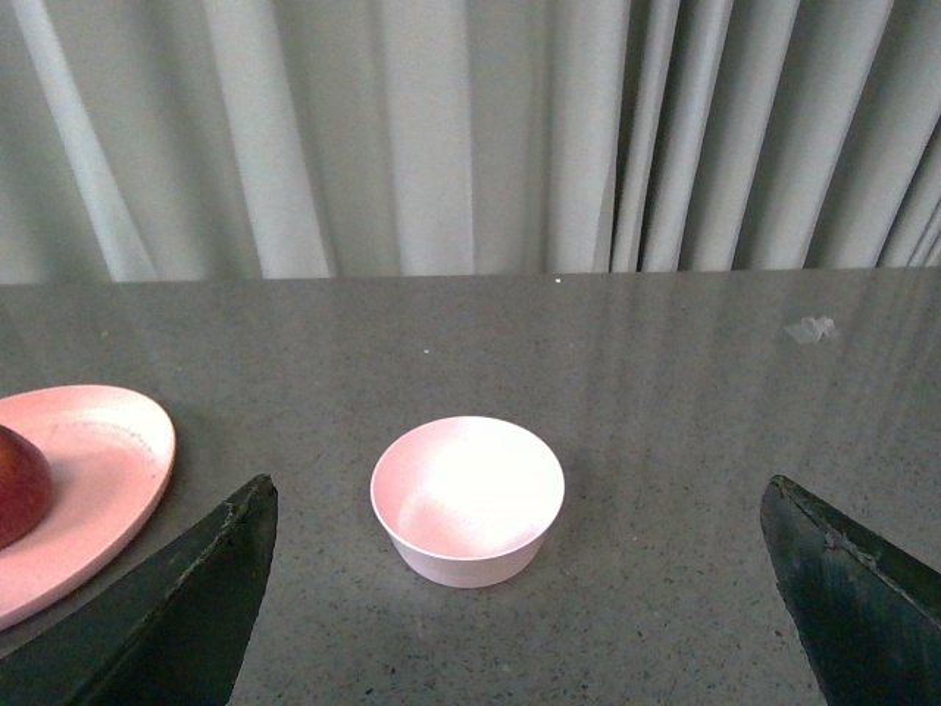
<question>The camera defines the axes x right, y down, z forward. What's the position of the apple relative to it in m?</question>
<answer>-0.289, 0.069, 0.375</answer>
